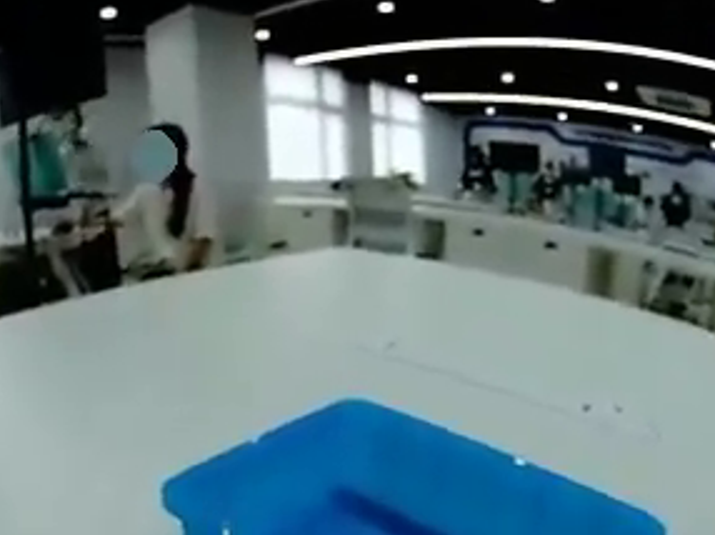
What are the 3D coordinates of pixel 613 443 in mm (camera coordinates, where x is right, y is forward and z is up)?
(194, 343, -109)

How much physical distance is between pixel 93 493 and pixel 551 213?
17.979 ft

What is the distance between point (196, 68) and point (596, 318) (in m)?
3.892

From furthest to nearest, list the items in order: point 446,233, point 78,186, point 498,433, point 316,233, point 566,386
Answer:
point 316,233, point 446,233, point 78,186, point 566,386, point 498,433

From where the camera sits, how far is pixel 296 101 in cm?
566.6

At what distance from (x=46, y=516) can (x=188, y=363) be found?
0.231 m

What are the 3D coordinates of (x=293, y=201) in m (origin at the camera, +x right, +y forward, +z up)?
(-0.395, 3.453, 0.436)

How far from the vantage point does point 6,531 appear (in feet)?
0.635

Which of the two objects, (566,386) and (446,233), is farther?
(446,233)

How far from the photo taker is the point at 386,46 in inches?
203.49

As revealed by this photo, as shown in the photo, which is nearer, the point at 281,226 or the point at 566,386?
the point at 566,386

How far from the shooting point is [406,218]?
2.972 m

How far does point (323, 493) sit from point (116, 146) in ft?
15.715

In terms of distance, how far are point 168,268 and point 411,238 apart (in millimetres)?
1392

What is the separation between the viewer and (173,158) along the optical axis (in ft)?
6.765

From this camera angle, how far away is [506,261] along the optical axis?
2.621 meters

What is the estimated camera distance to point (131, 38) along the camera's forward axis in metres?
4.444

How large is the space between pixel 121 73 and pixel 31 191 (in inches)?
132.22

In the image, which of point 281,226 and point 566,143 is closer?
point 281,226

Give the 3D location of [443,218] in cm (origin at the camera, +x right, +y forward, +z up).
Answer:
(46.4, 282.8, 27.4)

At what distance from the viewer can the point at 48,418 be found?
0.320 m

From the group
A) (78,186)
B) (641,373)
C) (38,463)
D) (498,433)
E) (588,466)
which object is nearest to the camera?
(38,463)

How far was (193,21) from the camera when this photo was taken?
383.7cm
